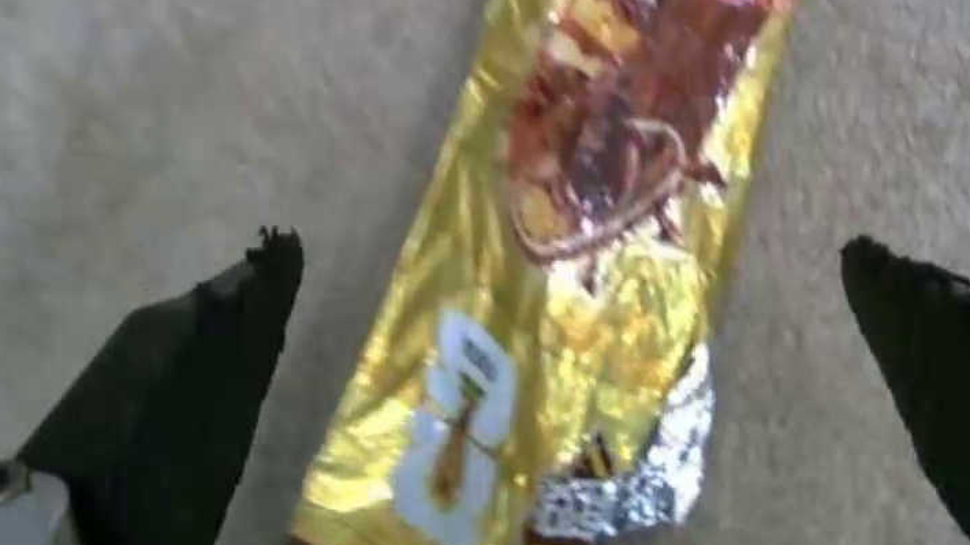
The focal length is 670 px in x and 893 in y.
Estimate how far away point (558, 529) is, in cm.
13.3
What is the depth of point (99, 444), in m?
0.072
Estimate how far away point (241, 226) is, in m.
0.149
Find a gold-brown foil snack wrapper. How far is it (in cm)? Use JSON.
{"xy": [522, 420], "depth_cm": 13.3}
